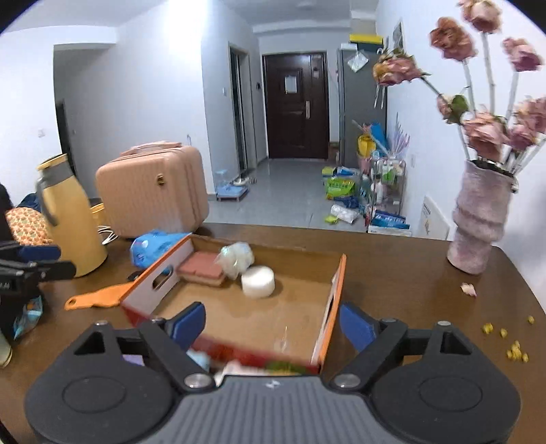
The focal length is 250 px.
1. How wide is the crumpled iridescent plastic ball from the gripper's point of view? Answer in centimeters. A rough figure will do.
Probably around 6 cm.
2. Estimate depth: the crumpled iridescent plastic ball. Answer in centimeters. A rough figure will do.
Estimated at 45 cm.
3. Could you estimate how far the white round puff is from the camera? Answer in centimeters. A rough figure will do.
That's 44 cm.
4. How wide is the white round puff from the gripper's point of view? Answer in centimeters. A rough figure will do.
6 cm wide.
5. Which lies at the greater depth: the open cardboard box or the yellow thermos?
the yellow thermos
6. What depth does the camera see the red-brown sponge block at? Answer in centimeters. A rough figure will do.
Depth: 48 cm.
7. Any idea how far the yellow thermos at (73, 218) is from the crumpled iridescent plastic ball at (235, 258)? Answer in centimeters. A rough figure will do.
My estimate is 43 cm.
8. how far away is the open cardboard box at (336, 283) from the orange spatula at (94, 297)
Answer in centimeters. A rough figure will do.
About 51 cm.
